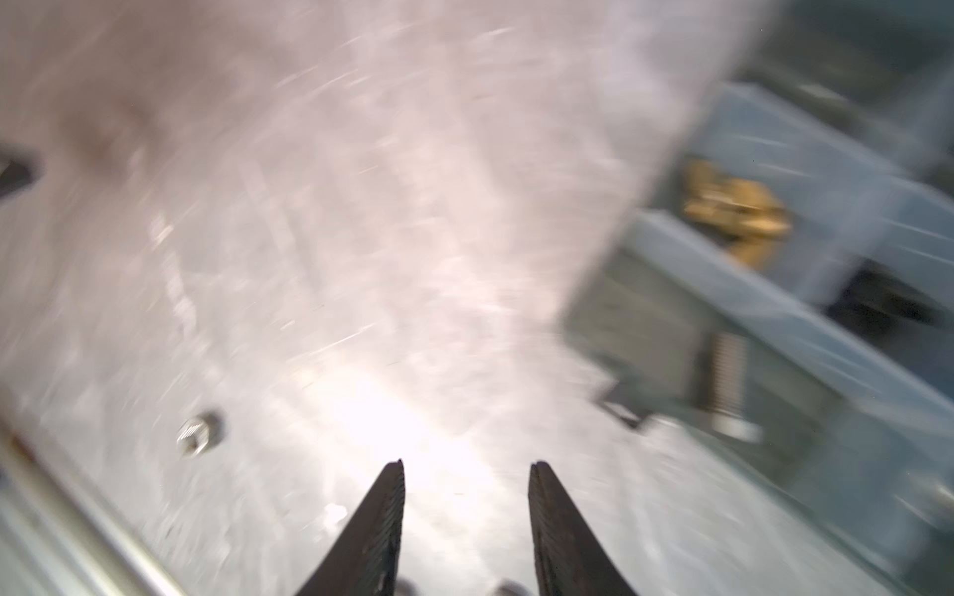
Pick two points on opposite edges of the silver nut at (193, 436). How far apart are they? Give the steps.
True size ≈ 2.8 cm
Endpoints: (177, 443), (211, 429)
Size in pixels = √((211 − 177)² + (443 − 429)²) = 37 px
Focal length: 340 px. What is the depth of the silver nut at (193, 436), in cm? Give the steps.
Distance = focal length × true size ÷ size in pixels = 340 × 2.8 ÷ 37 = 25.7 cm
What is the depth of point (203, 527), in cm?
25.1
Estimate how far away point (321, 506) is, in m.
0.234
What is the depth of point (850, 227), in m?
0.167
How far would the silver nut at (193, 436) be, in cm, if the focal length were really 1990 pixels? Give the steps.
Distance = focal length × true size ÷ size in pixels = 1990 × 2.8 ÷ 37 = 150.6 cm
